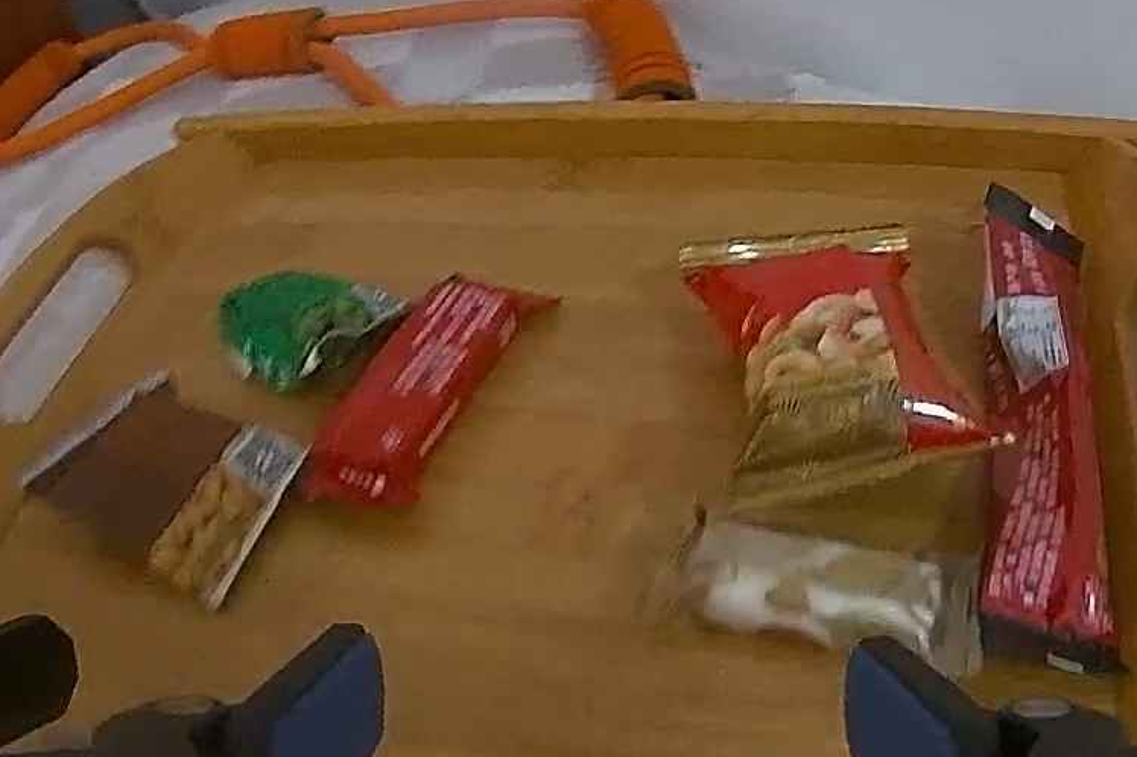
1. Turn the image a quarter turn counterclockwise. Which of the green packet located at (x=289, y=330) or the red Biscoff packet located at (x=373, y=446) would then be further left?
the green packet
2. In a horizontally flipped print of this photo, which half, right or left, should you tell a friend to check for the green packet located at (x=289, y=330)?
right
